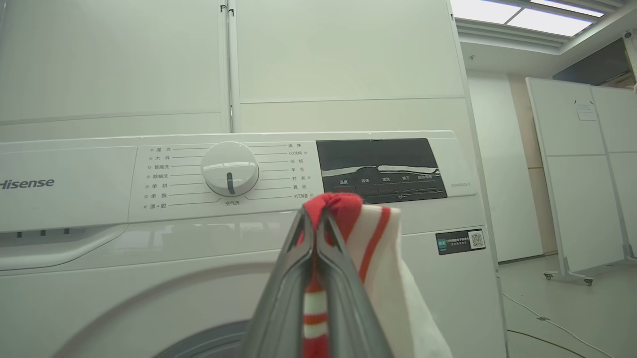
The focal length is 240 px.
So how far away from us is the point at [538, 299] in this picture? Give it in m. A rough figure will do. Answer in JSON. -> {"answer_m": 1.7}
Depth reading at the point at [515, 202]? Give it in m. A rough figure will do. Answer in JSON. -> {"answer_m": 2.6}
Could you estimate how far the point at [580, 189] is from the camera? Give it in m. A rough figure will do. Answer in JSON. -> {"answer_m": 2.1}
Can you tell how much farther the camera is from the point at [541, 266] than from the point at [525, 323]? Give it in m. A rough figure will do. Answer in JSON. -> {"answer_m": 1.0}
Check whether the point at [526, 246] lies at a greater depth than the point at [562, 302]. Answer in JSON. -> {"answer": true}
